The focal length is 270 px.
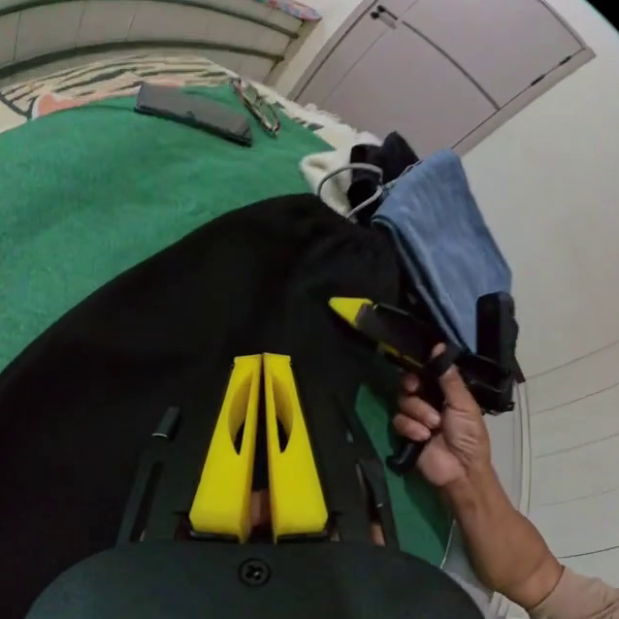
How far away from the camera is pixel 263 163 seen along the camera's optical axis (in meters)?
0.422

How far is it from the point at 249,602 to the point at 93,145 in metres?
0.421

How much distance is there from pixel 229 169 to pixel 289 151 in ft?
0.568

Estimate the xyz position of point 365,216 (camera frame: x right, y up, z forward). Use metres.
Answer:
(0.091, 0.149, 0.432)

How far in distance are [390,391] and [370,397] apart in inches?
1.66

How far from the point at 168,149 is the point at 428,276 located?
1.333 feet

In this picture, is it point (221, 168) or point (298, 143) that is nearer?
point (221, 168)

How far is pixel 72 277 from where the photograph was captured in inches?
6.95

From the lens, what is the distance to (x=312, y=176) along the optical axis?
0.446m

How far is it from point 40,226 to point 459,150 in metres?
2.511

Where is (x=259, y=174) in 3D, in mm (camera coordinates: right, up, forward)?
(-70, 212, 400)

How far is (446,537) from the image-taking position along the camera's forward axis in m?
0.306

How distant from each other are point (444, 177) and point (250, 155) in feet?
1.175

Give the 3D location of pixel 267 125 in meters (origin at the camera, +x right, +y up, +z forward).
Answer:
(-0.067, 0.365, 0.478)

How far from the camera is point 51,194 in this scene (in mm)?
188

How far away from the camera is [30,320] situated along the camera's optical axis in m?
0.140

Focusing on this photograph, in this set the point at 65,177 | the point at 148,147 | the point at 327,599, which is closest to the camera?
the point at 327,599

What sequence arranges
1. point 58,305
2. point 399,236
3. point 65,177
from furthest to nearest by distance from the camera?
1. point 399,236
2. point 65,177
3. point 58,305

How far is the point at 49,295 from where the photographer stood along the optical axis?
0.159 meters

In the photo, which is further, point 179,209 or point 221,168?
point 221,168

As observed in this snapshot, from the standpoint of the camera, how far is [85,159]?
227mm

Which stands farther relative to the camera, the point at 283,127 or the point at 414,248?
the point at 283,127

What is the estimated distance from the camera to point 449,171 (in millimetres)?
484
